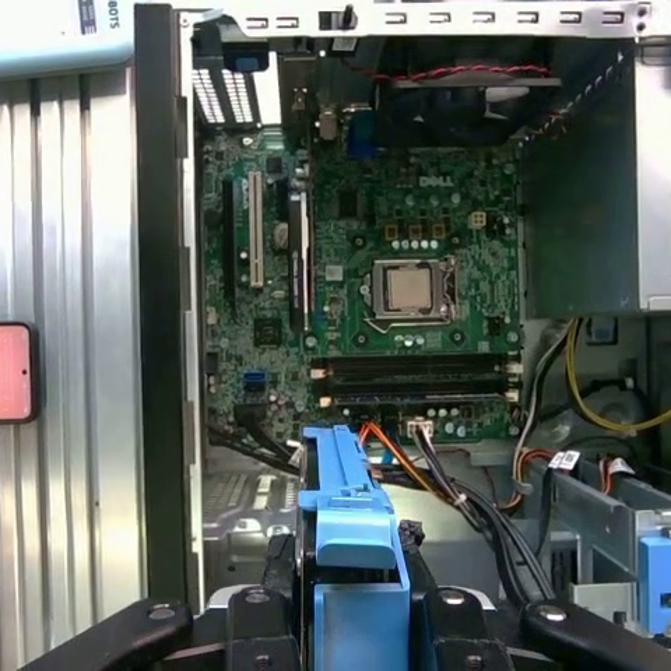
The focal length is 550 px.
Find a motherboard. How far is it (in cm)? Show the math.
Pixel: (361, 276)
Endpoints: (361, 158), (361, 420)
Span in pixels = 420 - 158 = 262 px
Actual span ≈ 20.1 cm
Distance = focal length * actual span / span in pixels = 550 * 20.1 / 262 = 42.2 cm
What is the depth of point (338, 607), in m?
0.121
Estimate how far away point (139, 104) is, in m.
0.267
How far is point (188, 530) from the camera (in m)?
0.272
